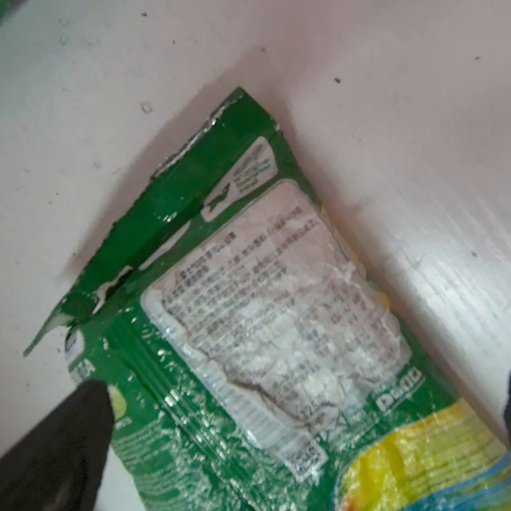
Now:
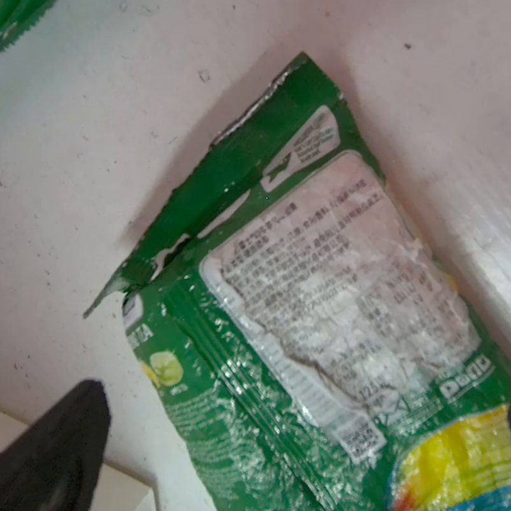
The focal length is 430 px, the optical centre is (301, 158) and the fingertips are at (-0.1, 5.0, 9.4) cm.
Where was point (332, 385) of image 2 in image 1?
[275, 407]
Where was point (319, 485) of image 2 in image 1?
[265, 507]
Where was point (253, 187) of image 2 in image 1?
[194, 217]
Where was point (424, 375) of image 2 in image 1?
[361, 391]
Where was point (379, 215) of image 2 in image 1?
[314, 240]
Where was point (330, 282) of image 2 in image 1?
[269, 306]
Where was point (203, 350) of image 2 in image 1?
[146, 382]
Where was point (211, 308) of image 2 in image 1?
[153, 339]
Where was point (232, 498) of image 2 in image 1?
out of view
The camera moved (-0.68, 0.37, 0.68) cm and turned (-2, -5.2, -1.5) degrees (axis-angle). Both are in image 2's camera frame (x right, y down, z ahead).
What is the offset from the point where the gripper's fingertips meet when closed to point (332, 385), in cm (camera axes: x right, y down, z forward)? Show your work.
Same point in image 1: (275, 407)
Lens distortion: small
Without the rotation = (275, 407) rotated by (2, 5.2, 1.5) degrees = (308, 387)
Parallax in x = 308 − 332 = -24 px
Pixels from centre = 308 − 301 = 7 px
Depth = (focal length × move right − pixels from centre × move ahead) ÷ parallax = (430 × (-0.68) − 7 × 0.68) ÷ (-24) = (-292.4 − 4.76) ÷ (-24) = -297.16 ÷ (-24) = 12.4 cm
Right of the camera ≈ 0.9 cm
Down from the camera ≈ 6.1 cm
Offset = (right, down, depth) − fingertips = (0.9, 6.1, 12.4) − (-0.1, 5.0, 9.4) = (1.0, 1.1, 3.0) cm
Is that point where the fingertips would close? no
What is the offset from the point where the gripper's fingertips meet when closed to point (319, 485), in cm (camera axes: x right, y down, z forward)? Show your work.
Same point in image 1: (265, 507)
Lens distortion: small
Without the rotation = (265, 507) rotated by (2, 5.2, 1.5) degrees = (296, 481)
Parallax in x = 296 − 319 = -23 px
Pixels from centre = 296 − 301 = -5 px
Depth = (focal length × move right − pixels from centre × move ahead) ÷ parallax = (430 × (-0.68) − (-5) × 0.68) ÷ (-23) = (-292.4 − (-3.4)) ÷ (-23) = -289 ÷ (-23) = 12.6 cm
Right of the camera ≈ 0.6 cm
Down from the camera ≈ 9.0 cm
Offset = (right, down, depth) − fingertips = (0.6, 9.0, 12.6) − (-0.1, 5.0, 9.4) = (0.7, 4.0, 3.2) cm
Is that point where the fingertips would close? no
